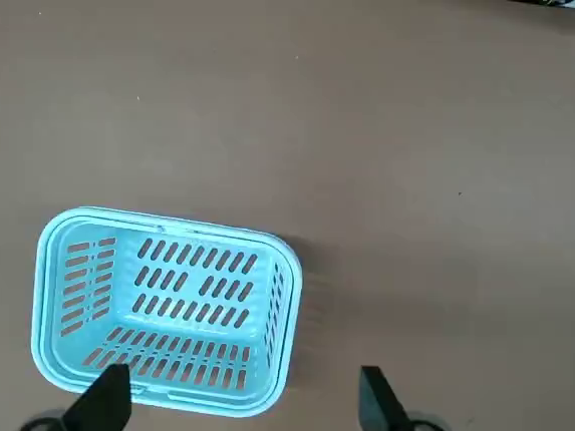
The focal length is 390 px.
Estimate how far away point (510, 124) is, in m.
0.606
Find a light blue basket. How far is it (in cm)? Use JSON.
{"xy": [187, 301], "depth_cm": 65.2}
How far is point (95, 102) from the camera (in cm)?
61.8
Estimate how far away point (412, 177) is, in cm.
62.0
